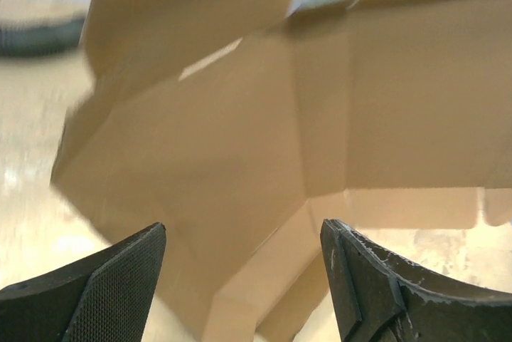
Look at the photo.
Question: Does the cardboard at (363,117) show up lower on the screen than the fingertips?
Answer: no

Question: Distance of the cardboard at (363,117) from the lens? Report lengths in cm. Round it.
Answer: 35 centimetres

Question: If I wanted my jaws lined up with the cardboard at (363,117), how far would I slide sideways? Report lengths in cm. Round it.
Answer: right: 12 centimetres

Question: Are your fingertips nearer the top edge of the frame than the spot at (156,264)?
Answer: yes

